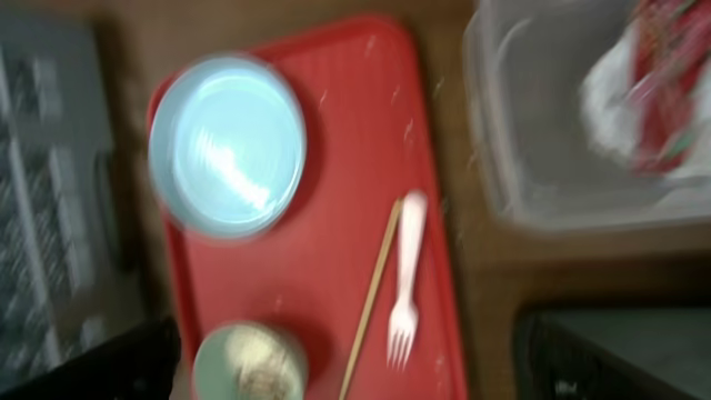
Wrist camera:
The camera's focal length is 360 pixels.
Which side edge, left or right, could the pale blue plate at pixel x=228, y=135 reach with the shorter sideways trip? Left.
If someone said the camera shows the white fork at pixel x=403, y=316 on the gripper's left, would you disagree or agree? Disagree.
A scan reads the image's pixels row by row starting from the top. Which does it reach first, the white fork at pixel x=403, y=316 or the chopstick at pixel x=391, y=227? The chopstick.
